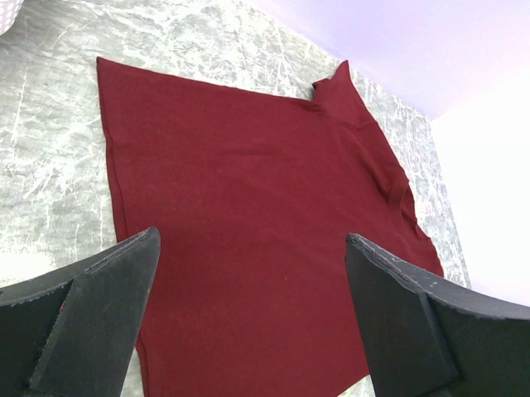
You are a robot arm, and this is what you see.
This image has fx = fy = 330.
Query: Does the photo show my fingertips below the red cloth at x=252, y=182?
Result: Yes.
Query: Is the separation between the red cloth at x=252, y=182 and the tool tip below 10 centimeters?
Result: No.
